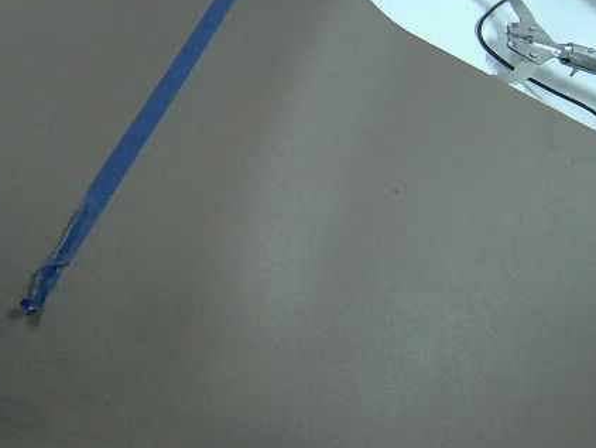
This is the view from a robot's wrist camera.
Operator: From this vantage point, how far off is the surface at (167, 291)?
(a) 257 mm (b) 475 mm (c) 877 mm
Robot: (a) 257 mm
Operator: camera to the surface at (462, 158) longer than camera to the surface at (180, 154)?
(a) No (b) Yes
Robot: (b) Yes
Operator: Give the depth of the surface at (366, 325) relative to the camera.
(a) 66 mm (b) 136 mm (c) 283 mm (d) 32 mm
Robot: (c) 283 mm
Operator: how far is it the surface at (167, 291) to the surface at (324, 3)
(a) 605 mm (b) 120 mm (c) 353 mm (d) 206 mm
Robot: (d) 206 mm
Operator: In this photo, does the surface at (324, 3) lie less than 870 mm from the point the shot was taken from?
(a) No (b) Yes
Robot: (b) Yes
